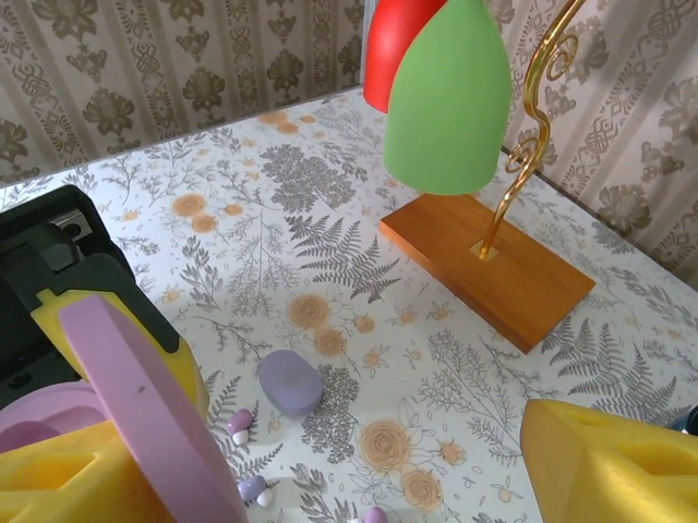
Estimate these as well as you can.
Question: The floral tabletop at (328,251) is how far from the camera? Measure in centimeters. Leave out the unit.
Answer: 48.2

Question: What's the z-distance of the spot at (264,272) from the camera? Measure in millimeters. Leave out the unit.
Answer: 458

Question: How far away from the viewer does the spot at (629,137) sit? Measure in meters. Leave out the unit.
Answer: 0.486

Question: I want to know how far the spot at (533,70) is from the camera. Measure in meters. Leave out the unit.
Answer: 0.298

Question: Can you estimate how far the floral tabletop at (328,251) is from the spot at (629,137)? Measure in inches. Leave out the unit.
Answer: 14.6

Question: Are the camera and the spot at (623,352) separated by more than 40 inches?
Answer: No.

